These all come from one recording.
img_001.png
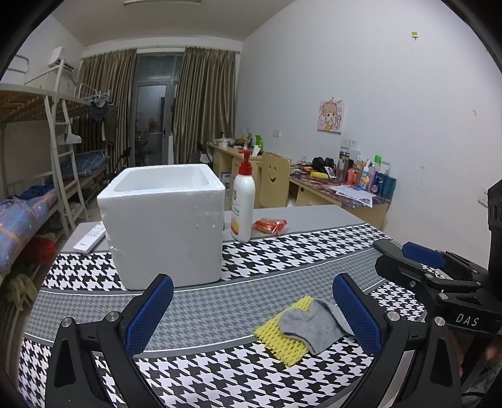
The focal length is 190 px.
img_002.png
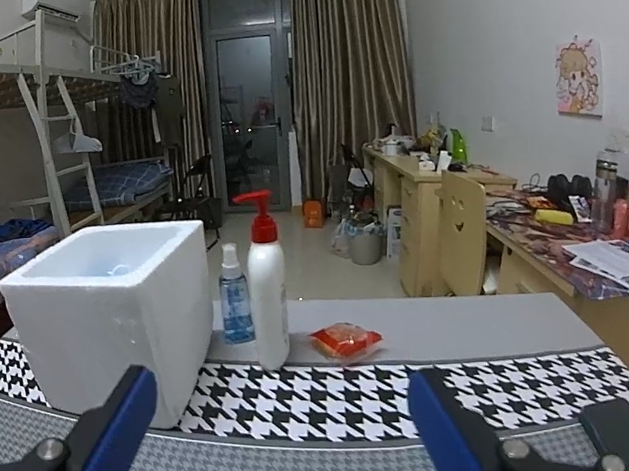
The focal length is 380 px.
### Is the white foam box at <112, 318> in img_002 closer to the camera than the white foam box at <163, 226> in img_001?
no

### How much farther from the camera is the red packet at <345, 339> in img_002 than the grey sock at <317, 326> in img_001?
21.7 cm

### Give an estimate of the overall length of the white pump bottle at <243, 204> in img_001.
19.7 cm

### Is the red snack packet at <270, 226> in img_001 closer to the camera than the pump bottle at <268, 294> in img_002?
no

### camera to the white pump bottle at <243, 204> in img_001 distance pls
39.3 cm

